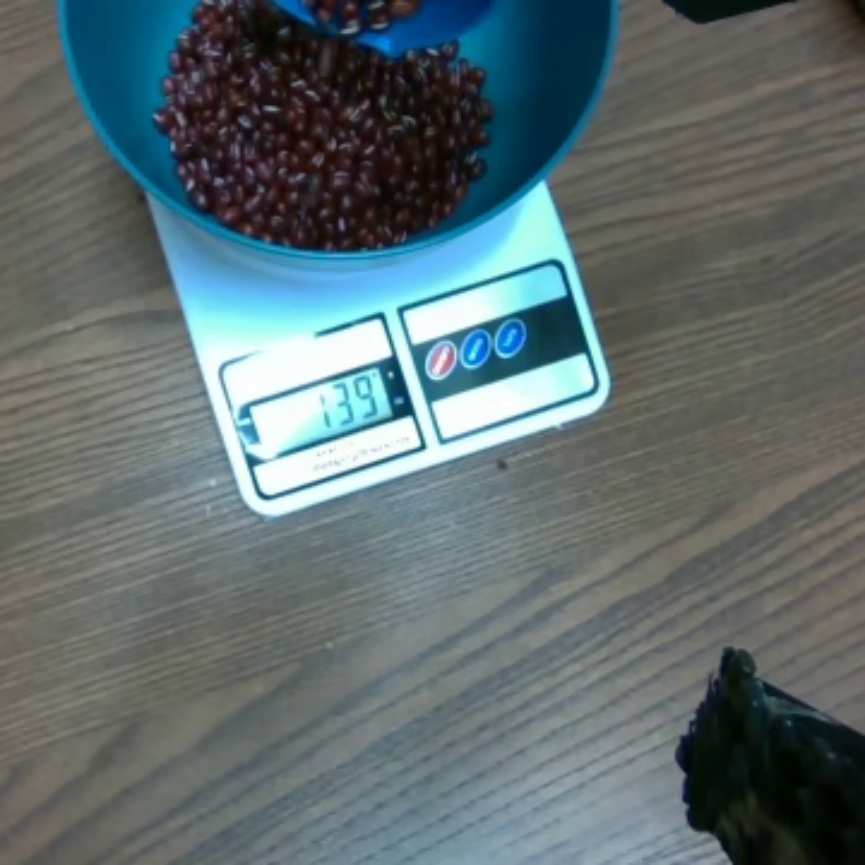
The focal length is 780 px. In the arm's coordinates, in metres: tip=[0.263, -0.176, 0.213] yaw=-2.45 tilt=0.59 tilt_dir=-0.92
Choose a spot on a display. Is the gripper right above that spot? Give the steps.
Display: pixel (339, 407)
Where the gripper would land: (318, 592)
Gap right in the image: about 0.007 m
Gap up in the image: about 0.072 m
Image right, in the arm's axes = (cos(yaw), sin(yaw)) = (cos(-2.45), sin(-2.45)) = (-0.770, -0.638)
Image up, in the arm's axes = (-sin(yaw), cos(yaw)) = (0.638, -0.770)
Move = gap right * image right + gap up * image up = 0.007 * (-0.770, -0.638) + 0.072 * (0.638, -0.770) = (0.041, -0.060) m
Goal = tip + move = (0.263, -0.176) + (0.041, -0.060) = (0.304, -0.236) m
Distance to move = sqrt(0.041^2 + (-0.060)^2) = 0.073 m
Lined up (within 0.02 m)? 0.073 >= 0.02, so no
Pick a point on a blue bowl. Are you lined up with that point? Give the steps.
Blue bowl: pixel (541, 39)
Where the gripper would land: (318, 592)
Gap right in the image: about 0.077 m
Gap up in the image: about 0.196 m
Image right, in the arm's axes = (cos(yaw), sin(yaw)) = (cos(-2.45), sin(-2.45)) = (-0.770, -0.638)
Image up, in the arm's axes = (-sin(yaw), cos(yaw)) = (0.638, -0.770)
Move = gap right * image right + gap up * image up = 0.077 * (-0.770, -0.638) + 0.196 * (0.638, -0.770) = (0.066, -0.200) m
Goal = tip + move = (0.263, -0.176) + (0.066, -0.200) = (0.329, -0.376) m
Distance to move = sqrt(0.066^2 + (-0.200)^2) = 0.211 m
Lined up (within 0.02 m)? 0.211 >= 0.02, so no
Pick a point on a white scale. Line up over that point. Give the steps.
White scale: pixel (388, 364)
Where the gripper would land: (318, 592)
Gap right in the image: about 0.026 m
Gap up in the image: about 0.088 m
Image right, in the arm's axes = (cos(yaw), sin(yaw)) = (cos(-2.45), sin(-2.45)) = (-0.770, -0.638)
Image up, in the arm's axes = (-sin(yaw), cos(yaw)) = (0.638, -0.770)
Move = gap right * image right + gap up * image up = 0.026 * (-0.770, -0.638) + 0.088 * (0.638, -0.770) = (0.036, -0.084) m
Goal = tip + move = (0.263, -0.176) + (0.036, -0.084) = (0.299, -0.260) m
Distance to move = sqrt(0.036^2 + (-0.084)^2) = 0.091 m
Lined up before moving (within 0.02 m)? 0.091 >= 0.02, so no
